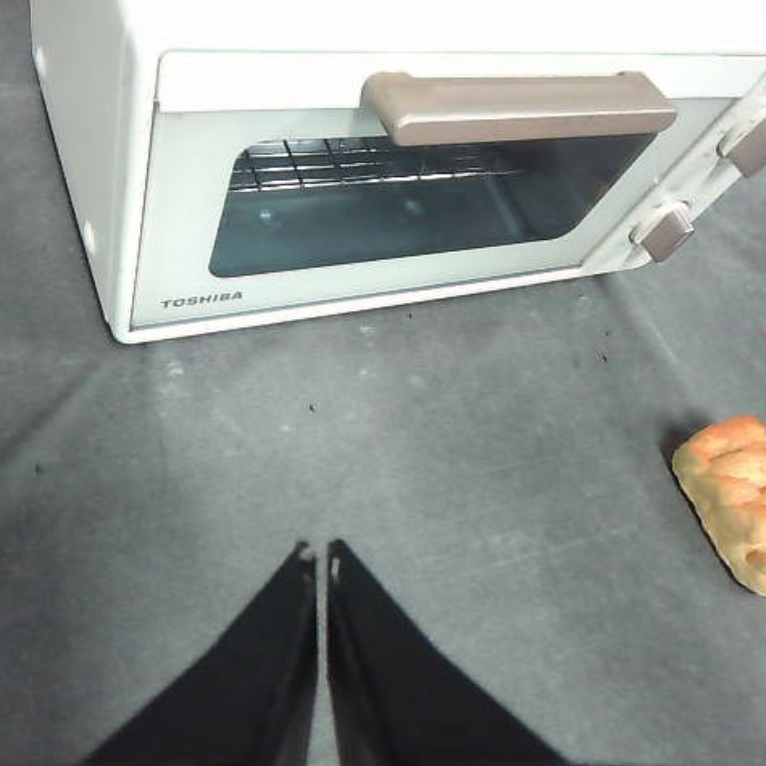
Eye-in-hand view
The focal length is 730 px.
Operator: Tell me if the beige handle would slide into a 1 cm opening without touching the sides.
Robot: No.
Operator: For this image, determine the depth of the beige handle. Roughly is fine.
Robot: Depth: 26 cm.
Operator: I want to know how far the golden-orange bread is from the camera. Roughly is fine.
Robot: 43 cm.
